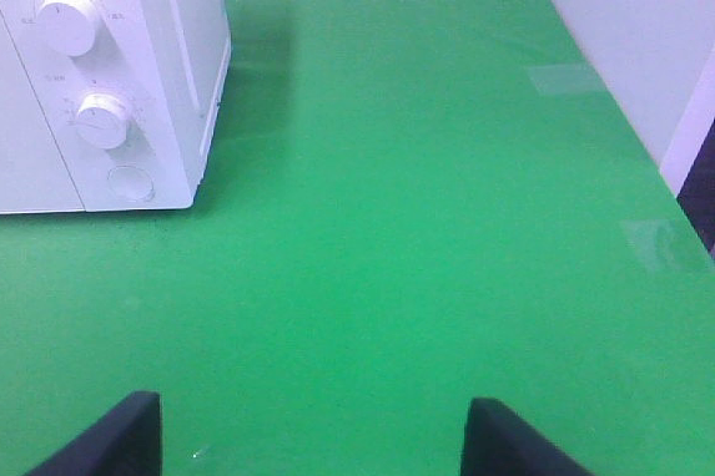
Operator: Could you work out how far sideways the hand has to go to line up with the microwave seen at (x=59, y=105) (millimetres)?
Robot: Left by 177 millimetres
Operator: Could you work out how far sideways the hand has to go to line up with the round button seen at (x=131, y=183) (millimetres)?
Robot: Left by 139 millimetres
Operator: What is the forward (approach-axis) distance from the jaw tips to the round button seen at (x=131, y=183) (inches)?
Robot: ~15.6 inches
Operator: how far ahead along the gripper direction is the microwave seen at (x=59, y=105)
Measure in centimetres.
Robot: ~36.8 centimetres
